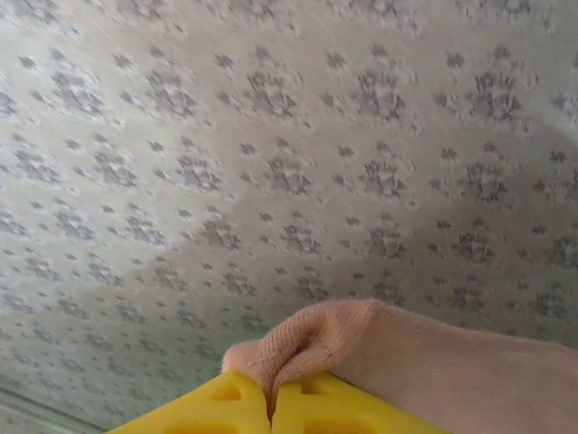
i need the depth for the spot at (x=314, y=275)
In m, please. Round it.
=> Maybe 0.56 m.
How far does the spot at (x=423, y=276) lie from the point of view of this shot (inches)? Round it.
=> Roughly 21 in from the viewpoint.
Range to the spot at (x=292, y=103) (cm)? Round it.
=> Its depth is about 40 cm.
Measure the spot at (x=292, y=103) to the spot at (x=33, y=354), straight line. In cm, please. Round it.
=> Around 66 cm.
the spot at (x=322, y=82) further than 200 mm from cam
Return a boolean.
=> True
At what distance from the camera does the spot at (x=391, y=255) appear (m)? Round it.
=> I'd estimate 0.52 m.
